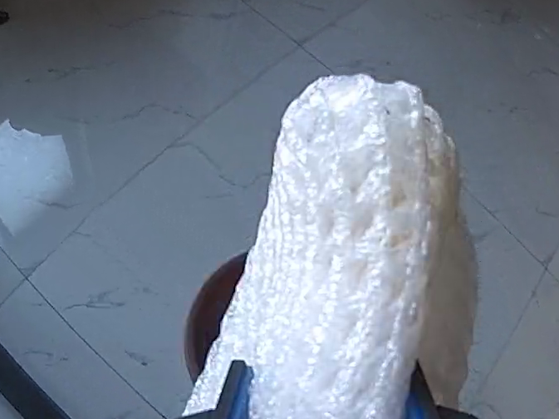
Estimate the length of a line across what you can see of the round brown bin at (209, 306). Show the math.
Real size: about 14.4 cm
Edges: (187, 364), (228, 260)
Apparent size = sqrt((228 - 187)^2 + (364 - 260)^2) = 112 px
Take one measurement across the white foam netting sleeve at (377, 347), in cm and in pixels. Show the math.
Real size: about 6.4 cm
Edges: (233, 299), (465, 376)
Apparent size = sqrt((465 - 233)^2 + (376 - 299)^2) = 244 px
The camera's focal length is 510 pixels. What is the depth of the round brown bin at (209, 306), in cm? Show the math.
Depth = focal length * real size / apparent size = 510 * 14.4 / 112 = 65.6 cm
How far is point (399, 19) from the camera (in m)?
1.285
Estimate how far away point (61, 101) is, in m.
0.924
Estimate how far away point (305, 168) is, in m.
0.127
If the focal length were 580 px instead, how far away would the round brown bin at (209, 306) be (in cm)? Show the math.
Depth = focal length * real size / apparent size = 580 * 14.4 / 112 = 74.6 cm
